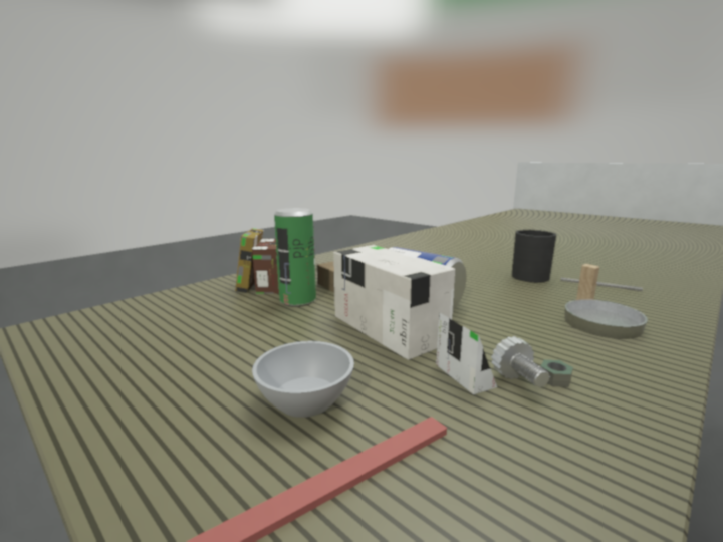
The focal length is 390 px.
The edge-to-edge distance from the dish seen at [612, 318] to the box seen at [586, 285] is 22 mm.
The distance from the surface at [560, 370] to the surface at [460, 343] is 106 mm.
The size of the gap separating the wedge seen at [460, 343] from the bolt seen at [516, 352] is 12 mm.
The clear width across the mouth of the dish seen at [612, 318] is 84 mm.
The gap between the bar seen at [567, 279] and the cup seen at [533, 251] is 17 mm.
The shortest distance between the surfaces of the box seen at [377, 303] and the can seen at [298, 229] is 55 mm.
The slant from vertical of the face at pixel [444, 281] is 0 degrees.
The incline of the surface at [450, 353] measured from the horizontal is 90 degrees.
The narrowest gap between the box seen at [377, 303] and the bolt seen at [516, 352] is 68 mm.
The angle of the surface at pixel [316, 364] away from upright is 30 degrees.
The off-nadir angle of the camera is 74 degrees.
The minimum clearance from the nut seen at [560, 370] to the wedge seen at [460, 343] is 46 mm.
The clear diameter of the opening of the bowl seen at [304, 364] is 78 mm.
